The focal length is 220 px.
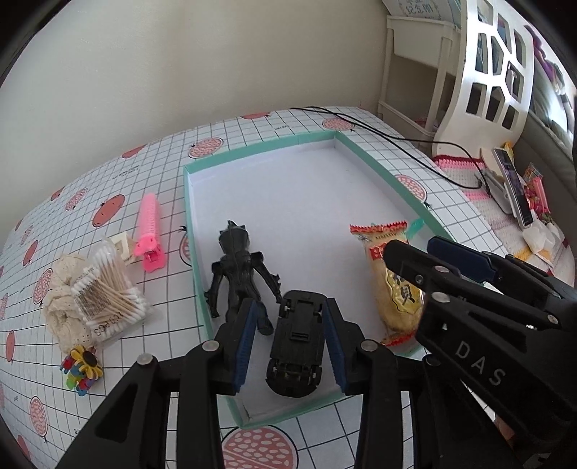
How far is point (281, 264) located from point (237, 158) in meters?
0.17

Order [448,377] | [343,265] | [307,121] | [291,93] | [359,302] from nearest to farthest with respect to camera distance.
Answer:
1. [448,377]
2. [359,302]
3. [343,265]
4. [307,121]
5. [291,93]

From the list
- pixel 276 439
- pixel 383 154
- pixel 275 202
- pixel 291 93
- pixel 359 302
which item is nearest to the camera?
pixel 276 439

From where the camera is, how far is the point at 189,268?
196mm

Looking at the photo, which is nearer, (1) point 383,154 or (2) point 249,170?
(2) point 249,170

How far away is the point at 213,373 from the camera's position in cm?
6.4

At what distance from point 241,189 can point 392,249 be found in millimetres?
191

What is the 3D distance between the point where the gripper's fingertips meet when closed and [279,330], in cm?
1.9

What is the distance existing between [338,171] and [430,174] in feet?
0.53

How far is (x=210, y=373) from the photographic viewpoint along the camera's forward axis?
0.203 feet

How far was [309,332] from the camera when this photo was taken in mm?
134

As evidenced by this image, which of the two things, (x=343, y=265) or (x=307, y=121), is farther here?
(x=307, y=121)

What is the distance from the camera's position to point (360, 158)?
0.862 ft

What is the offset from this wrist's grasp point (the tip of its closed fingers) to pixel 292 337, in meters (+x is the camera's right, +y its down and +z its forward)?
(0.003, 0.021, 0.001)

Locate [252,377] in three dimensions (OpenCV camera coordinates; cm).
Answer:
(-2.5, 9.3, 13.9)

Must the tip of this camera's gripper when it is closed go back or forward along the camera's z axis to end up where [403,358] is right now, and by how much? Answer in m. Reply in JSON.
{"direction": "back", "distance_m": 0.060}

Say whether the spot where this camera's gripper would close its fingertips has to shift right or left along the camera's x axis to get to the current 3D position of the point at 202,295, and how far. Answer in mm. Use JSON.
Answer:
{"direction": "left", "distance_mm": 64}

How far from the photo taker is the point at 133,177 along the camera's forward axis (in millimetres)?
303

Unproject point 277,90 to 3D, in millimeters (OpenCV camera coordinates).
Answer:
(-25, -368, 423)

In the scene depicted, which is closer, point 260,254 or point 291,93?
point 260,254

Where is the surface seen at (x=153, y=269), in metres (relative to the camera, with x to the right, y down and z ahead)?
(-0.134, 0.021, 0.193)

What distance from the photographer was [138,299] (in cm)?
15.6

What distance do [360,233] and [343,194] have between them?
0.304 ft

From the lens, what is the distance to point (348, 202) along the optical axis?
23.7cm

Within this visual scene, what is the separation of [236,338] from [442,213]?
0.907 ft

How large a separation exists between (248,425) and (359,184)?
264mm

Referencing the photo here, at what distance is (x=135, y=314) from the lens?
0.15m
